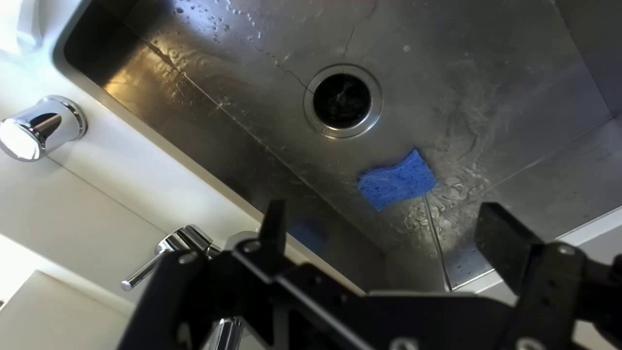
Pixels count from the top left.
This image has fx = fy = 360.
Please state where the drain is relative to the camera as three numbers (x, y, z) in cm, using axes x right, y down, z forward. (4.2, -11.3, 52.5)
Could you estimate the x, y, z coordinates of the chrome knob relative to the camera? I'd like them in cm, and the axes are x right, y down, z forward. (-23.9, -4.2, 31.7)
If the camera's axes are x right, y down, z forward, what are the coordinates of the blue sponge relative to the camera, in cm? (13.7, 0.8, 58.1)
